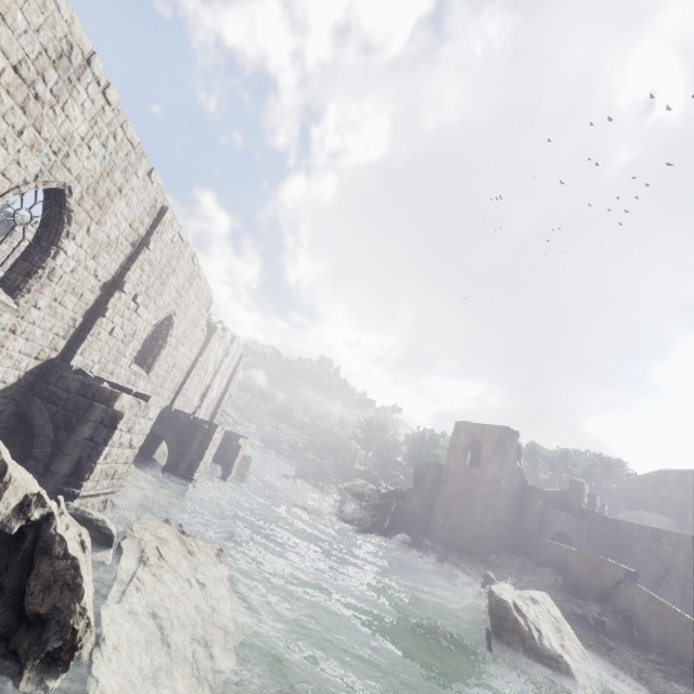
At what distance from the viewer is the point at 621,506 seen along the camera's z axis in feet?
185

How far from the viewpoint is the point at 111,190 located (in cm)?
1035

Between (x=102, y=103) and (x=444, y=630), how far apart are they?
800 inches

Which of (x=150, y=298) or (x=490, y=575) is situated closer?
(x=150, y=298)

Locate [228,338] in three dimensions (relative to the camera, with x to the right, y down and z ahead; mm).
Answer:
(-8902, -610, 26016)

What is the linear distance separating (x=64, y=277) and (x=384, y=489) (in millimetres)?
46784

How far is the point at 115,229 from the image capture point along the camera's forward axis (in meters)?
11.1

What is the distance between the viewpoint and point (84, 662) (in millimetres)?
5734

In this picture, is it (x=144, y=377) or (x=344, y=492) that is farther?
(x=344, y=492)

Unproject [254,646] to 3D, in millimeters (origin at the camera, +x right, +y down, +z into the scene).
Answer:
(-2499, 8080, 9352)

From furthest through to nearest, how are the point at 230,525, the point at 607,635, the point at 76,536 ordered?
the point at 607,635 > the point at 230,525 > the point at 76,536

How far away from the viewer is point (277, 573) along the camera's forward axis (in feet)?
49.8

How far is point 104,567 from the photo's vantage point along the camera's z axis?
834 centimetres

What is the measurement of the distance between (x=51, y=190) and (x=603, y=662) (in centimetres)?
2827

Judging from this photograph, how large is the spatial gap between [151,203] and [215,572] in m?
12.3

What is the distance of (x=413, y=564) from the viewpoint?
25719 mm

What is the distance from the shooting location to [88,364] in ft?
38.8

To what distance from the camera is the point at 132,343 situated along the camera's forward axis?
1447cm

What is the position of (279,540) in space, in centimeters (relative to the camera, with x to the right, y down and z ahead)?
(-390, 1115, 1998)

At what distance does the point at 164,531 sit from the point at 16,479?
6.08 metres

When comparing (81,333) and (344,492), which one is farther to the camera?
(344,492)

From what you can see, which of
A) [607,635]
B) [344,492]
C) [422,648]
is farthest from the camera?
[344,492]

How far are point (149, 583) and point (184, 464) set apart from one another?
11.5 m
